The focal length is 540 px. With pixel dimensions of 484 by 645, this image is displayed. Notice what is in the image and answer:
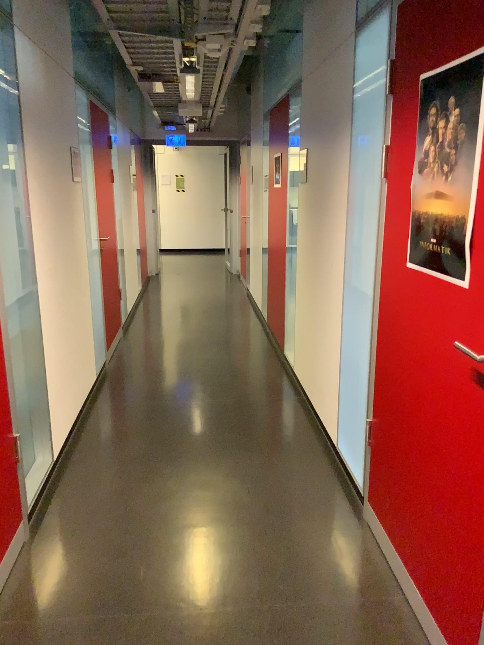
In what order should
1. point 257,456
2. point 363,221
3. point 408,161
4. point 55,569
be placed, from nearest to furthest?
1. point 408,161
2. point 55,569
3. point 363,221
4. point 257,456

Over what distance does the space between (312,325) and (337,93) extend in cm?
139

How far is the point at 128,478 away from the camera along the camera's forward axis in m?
2.75

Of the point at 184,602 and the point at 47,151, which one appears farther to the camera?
the point at 47,151

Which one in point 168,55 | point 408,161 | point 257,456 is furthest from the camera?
point 168,55

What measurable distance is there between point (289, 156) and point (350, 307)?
1.98m

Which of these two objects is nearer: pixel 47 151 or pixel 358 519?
pixel 358 519

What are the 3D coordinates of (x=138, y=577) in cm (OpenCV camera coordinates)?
(-39, 101, 206)

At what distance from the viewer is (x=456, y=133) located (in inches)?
58.8

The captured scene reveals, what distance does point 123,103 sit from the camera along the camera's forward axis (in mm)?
4492

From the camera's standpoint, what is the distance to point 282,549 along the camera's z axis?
222 cm

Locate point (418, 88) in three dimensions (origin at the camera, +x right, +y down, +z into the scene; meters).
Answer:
(0.57, -0.73, 1.73)

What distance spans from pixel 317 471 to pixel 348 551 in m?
0.64

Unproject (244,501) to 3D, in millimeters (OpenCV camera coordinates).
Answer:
(17, 892, 2572)

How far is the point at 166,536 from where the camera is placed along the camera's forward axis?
90.5 inches

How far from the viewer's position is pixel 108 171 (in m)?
4.38

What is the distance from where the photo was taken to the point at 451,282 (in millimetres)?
1561

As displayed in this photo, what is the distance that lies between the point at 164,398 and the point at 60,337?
1104mm

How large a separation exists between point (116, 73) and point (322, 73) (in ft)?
6.23

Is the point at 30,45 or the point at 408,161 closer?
the point at 408,161

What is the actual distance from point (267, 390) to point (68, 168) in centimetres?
201

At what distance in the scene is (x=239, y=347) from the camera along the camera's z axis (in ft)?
16.4

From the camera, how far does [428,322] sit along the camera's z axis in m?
1.74
